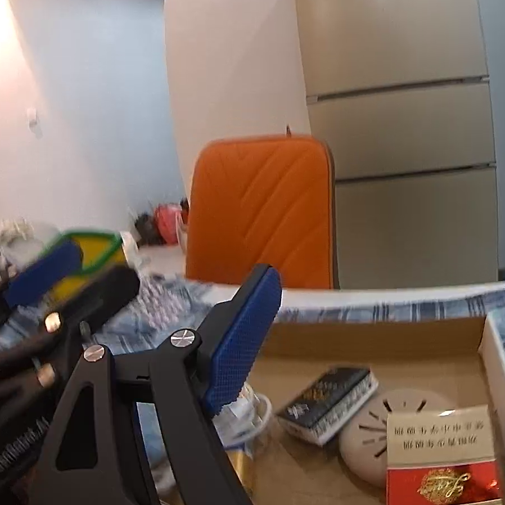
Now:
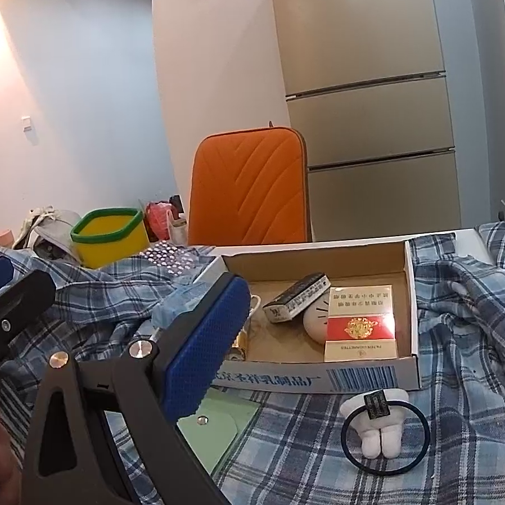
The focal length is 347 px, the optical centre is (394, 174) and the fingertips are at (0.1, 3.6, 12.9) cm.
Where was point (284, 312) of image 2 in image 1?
[310, 436]
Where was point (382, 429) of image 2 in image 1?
out of view
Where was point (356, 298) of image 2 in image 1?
[432, 434]
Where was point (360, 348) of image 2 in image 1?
out of view
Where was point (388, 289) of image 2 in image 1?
[482, 415]
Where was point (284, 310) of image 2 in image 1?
[310, 433]
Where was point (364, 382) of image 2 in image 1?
out of view
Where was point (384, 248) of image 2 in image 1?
[456, 326]
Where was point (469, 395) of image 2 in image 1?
out of view
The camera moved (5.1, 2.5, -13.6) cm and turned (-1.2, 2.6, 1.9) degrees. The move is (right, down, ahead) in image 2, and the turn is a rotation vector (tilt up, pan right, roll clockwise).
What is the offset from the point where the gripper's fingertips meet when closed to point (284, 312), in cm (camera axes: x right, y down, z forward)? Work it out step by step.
Match in image 1: (310, 436)
Lens distortion: too large to triangulate
Depth by eye ≈ 29.8 cm
Right of the camera ≈ -10.4 cm
Down from the camera ≈ 13.1 cm
From the fingertips = (right, down, depth) − fingertips = (-10.4, 13.1, 29.8) − (0.1, 3.6, 12.9) = (-10.5, 9.5, 16.9) cm
Would closing now pinch that exact spot? no
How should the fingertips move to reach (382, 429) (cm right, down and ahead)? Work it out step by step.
Match in image 1: out of view, so can't triangulate
Depth by eye ≈ 17.6 cm
Right of the camera ≈ -0.7 cm
Down from the camera ≈ 16.2 cm
From the fingertips = (right, down, depth) − fingertips = (-0.7, 16.2, 17.6) − (0.1, 3.6, 12.9) = (-0.8, 12.6, 4.7) cm
Would closing now pinch that exact spot? no
